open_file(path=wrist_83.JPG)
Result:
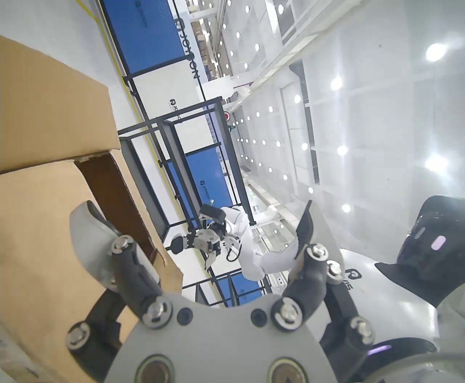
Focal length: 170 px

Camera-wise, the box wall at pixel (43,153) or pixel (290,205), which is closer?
The box wall at pixel (43,153)
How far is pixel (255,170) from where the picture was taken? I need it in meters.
7.00 metres
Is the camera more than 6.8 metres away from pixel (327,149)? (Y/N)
N
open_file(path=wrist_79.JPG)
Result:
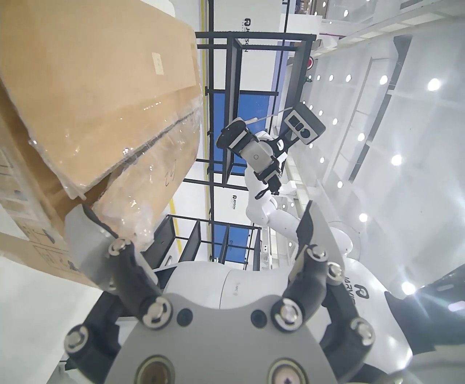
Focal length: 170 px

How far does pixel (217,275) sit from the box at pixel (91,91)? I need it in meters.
0.53 metres
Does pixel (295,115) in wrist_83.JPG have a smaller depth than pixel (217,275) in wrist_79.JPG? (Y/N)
N
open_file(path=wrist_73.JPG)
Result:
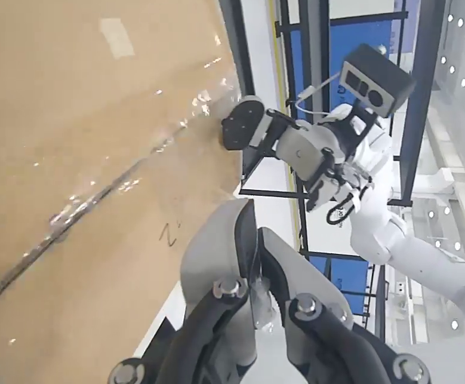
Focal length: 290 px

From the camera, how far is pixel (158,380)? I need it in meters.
0.06 metres
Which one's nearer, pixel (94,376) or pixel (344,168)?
Pixel (94,376)
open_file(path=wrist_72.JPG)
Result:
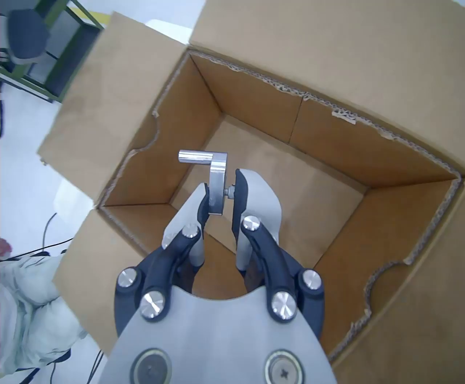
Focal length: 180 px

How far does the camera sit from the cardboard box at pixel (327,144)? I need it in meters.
0.22 metres
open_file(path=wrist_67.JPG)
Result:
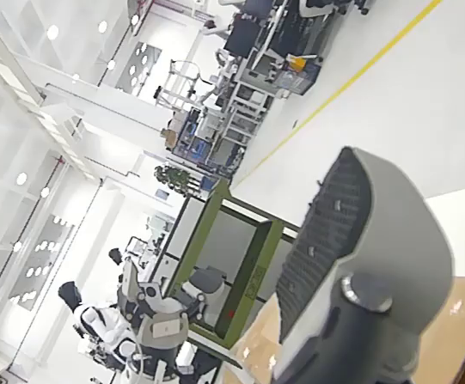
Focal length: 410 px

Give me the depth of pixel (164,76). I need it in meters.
6.40 metres
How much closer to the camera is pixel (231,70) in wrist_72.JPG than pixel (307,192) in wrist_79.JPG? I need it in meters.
5.21 metres
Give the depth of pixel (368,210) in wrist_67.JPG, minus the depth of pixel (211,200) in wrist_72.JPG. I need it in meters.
-0.03 metres
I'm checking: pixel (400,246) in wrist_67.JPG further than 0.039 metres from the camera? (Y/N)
Y
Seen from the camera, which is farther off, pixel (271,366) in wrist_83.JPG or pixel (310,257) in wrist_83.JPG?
Pixel (310,257) in wrist_83.JPG
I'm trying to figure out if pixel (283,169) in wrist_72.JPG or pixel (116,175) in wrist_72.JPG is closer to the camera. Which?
Pixel (116,175) in wrist_72.JPG
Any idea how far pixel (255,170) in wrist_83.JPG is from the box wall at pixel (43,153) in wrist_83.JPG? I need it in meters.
7.06 metres
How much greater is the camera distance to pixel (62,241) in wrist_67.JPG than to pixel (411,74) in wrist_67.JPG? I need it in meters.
4.35 metres
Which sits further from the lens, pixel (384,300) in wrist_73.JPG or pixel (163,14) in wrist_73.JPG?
Pixel (384,300) in wrist_73.JPG
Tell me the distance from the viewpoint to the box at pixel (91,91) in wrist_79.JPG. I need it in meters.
0.12 metres
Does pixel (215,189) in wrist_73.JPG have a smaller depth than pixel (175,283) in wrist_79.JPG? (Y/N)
Y
